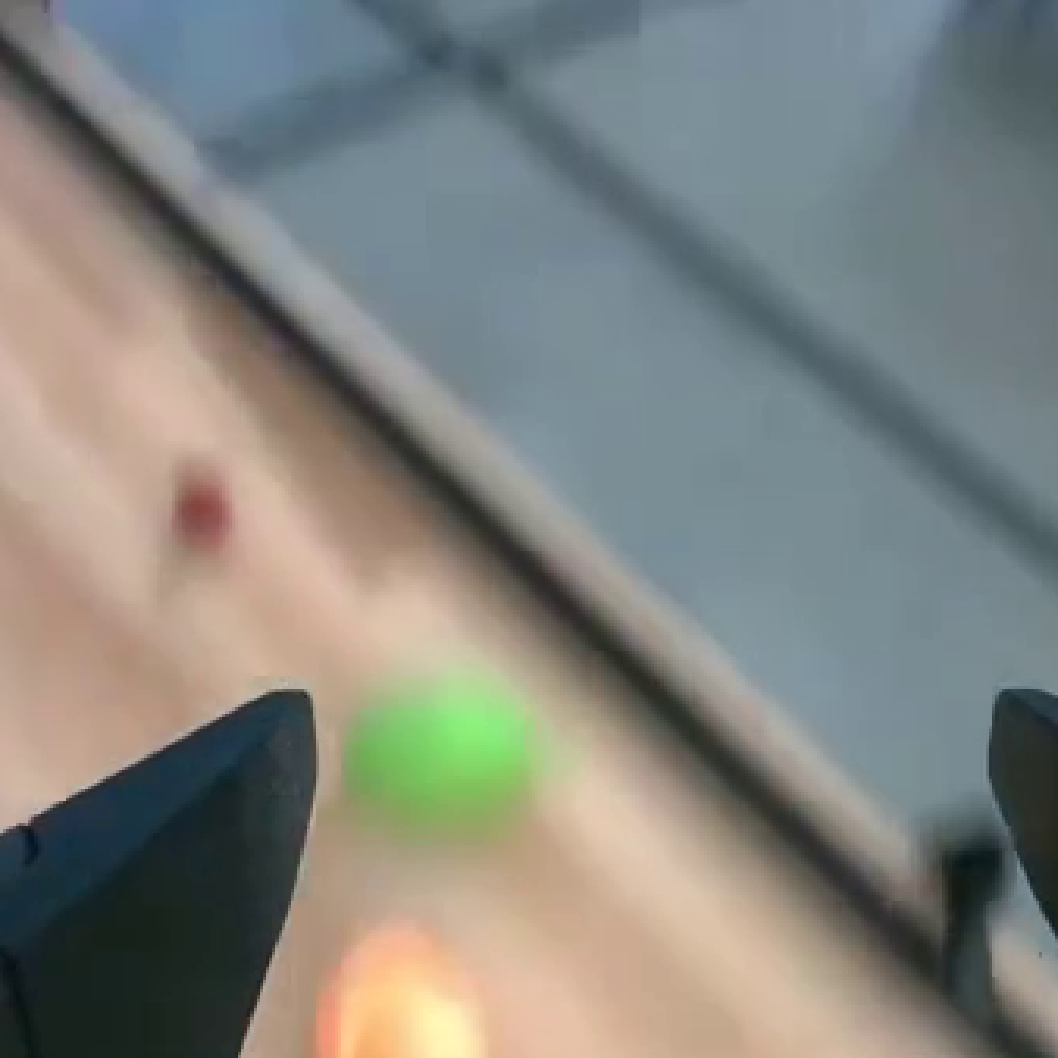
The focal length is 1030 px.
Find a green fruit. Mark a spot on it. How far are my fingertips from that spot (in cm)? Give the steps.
Where the fingertips would meet: at (685, 734), depth ≈ 10.9 cm
Green fruit: at (442, 765), depth ≈ 35.6 cm
Forward = object depth - fingertip depth = 35.6 - 10.9 = 24.7 cm
Right of the fingertips ≈ -6.0 cm
Down from the fingertips ≈ 5.3 cm
Distance = sqrt(forward^2 + right^2 + down^2) = sqrt(24.7^2 + (-6.0)^2 + 5.3^2) = 26.0 cm
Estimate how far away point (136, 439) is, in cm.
44.2
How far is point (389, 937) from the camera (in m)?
0.362
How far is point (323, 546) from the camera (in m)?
0.435
